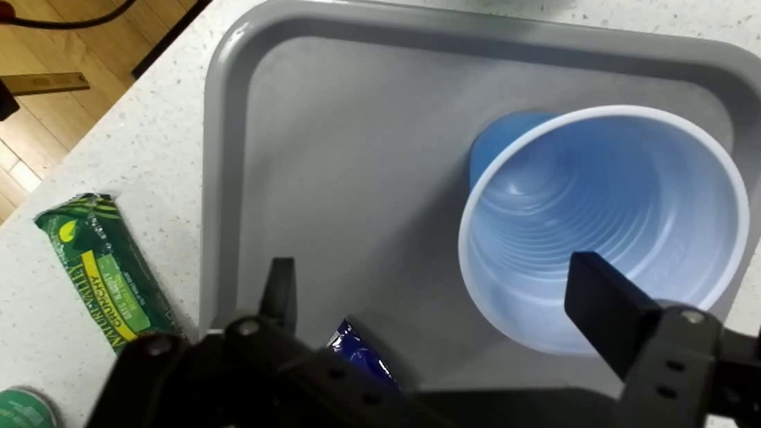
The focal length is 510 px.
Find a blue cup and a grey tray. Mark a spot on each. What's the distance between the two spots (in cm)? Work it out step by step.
Blue cup: at (533, 181), depth ~ 28.6 cm
Grey tray: at (339, 148), depth ~ 29.5 cm
Offset across the image ~ 11.1 cm
Depth offset = 29.5 - 28.6 = 0.9 cm
Total distance = sqrt(offset across the image**2 + depth offset**2) = sqrt(11.1**2 + 0.9**2) = 11.1 cm
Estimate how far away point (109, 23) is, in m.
1.16
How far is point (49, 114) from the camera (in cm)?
125.4
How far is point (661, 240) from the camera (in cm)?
20.1
